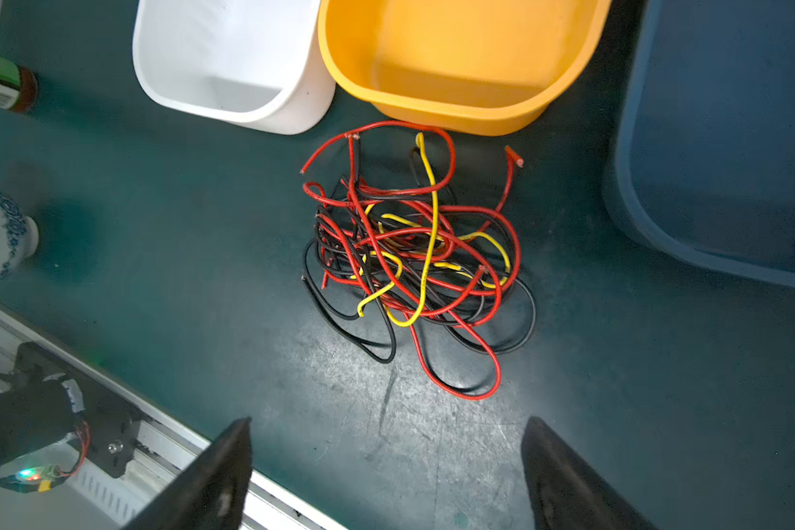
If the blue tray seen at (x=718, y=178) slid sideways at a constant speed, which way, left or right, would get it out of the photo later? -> left
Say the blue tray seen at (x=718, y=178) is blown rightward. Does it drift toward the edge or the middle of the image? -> the edge
